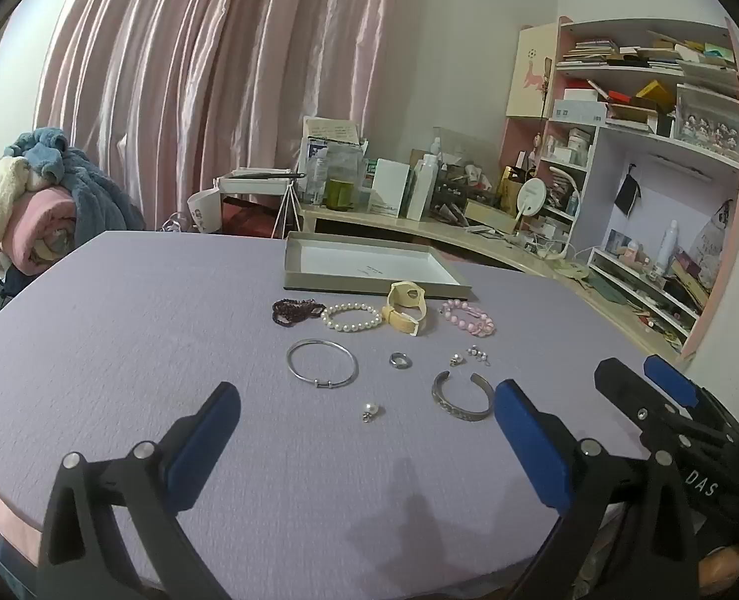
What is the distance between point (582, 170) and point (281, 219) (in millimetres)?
1069

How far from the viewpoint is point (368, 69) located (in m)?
0.944

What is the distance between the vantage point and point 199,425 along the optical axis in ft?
0.246

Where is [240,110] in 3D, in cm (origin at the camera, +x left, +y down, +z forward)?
(50.7, -74.8, 96.0)

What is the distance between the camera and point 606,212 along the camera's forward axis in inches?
35.97

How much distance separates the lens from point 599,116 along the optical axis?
0.726 m

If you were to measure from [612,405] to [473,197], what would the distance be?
3.622 feet

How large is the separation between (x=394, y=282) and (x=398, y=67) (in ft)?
3.681

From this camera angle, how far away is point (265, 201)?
1.014 meters

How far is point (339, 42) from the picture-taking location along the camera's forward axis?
2.965ft

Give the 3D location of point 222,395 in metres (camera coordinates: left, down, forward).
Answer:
(0.050, 0.032, 0.091)

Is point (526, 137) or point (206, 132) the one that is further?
point (526, 137)

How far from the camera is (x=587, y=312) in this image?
58.2cm

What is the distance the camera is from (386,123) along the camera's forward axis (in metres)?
1.145

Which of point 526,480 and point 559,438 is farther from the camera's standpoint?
point 526,480

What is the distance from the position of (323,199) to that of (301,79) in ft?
1.918

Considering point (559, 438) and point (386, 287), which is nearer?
point (559, 438)
